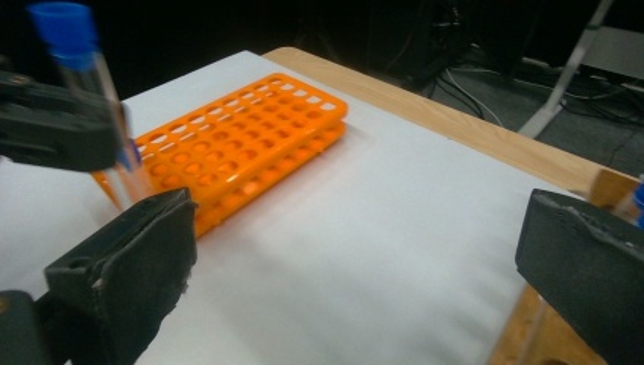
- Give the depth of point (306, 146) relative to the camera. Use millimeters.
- ~358 mm.
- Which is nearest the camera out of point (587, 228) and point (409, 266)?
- Point (587, 228).
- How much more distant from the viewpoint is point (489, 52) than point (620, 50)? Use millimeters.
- ~443 mm.
